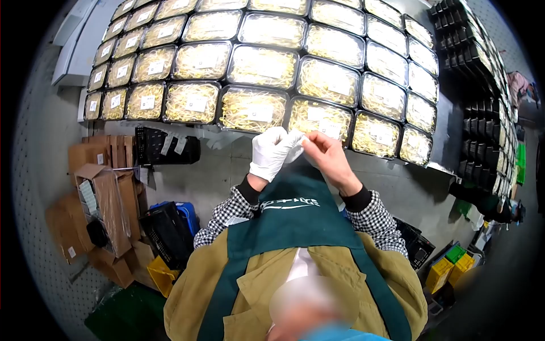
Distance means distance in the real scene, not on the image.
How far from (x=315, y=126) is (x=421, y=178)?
1.849 m

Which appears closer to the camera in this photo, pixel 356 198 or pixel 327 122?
pixel 356 198

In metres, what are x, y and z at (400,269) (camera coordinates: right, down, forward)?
(0.182, 0.148, 0.191)

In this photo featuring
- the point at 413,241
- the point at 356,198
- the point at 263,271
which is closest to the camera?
the point at 263,271

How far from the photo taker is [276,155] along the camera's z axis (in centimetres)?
31.2

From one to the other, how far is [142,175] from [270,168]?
5.033 feet

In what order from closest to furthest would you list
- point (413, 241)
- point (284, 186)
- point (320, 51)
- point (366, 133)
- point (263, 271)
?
1. point (263, 271)
2. point (320, 51)
3. point (366, 133)
4. point (284, 186)
5. point (413, 241)

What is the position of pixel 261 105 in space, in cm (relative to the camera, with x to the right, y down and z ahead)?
(-5.2, -17.2, 42.5)

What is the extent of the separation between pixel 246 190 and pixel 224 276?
18.6 cm

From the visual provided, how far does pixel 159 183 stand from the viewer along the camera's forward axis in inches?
54.94

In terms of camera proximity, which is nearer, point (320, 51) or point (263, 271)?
point (263, 271)

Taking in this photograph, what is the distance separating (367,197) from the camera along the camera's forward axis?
333 millimetres

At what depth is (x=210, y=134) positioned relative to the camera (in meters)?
1.241

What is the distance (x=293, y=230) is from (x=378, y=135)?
0.387m

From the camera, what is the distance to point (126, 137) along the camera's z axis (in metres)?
1.166

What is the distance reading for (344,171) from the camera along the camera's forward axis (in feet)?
1.017

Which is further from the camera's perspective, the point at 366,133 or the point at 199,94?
the point at 366,133

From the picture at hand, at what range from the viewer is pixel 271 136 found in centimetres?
30.9

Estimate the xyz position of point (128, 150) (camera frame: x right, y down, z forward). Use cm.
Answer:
(-141.4, -20.8, 114.3)

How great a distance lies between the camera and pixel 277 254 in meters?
0.233

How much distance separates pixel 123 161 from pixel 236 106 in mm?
1629

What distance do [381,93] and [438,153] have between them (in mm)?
527

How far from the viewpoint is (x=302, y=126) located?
17.45 inches
